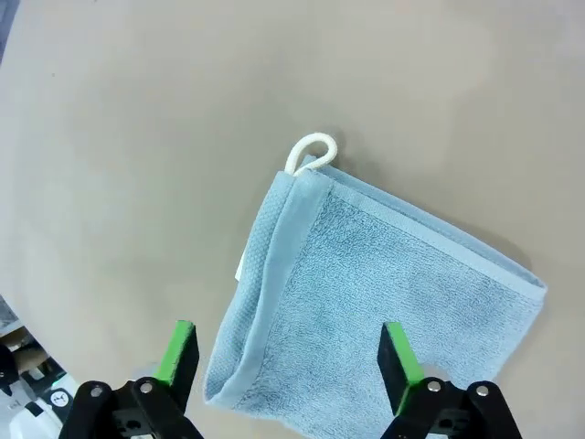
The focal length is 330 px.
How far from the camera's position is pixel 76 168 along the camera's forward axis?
272 millimetres

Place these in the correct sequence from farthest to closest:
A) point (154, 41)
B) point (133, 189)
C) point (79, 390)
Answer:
point (133, 189) > point (154, 41) > point (79, 390)

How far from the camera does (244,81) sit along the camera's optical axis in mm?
197

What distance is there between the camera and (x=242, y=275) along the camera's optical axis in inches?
8.18

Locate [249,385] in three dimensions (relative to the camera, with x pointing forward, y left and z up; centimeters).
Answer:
(22.6, 3.2, -11.8)

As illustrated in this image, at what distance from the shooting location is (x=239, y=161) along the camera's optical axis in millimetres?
210

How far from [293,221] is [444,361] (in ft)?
0.43

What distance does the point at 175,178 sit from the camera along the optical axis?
232 mm

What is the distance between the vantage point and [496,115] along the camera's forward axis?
0.499 ft

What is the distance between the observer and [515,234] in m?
0.16

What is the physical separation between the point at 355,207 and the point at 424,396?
116 millimetres

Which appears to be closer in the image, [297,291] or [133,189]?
[297,291]

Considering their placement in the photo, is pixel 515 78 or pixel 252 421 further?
pixel 252 421

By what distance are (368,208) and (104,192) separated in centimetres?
22.7

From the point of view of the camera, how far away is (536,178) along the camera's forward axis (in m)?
0.15

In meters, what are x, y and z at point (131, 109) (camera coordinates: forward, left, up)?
(0.233, 0.131, 0.094)

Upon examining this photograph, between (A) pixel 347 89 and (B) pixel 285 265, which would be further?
(B) pixel 285 265

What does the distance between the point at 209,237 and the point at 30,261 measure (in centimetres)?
32.8

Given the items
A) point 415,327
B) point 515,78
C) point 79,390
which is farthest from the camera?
point 415,327

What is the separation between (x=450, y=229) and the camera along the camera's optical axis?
0.559ft

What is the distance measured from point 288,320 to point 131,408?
0.14 m

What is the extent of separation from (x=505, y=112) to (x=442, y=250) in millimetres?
86

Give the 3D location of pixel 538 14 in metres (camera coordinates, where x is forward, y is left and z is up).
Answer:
(0.125, -0.145, 0.125)
